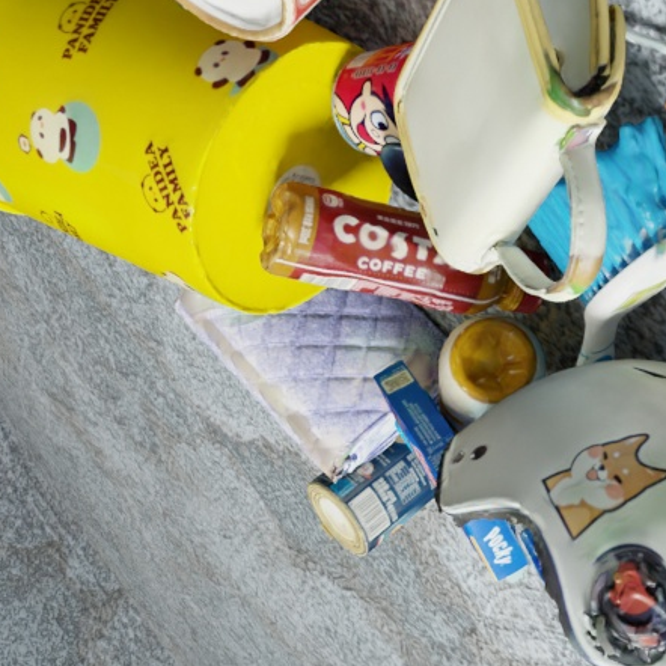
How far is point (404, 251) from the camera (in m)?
0.815
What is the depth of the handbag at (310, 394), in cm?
105.2
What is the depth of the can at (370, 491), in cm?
114.1
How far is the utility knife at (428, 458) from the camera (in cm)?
105.6
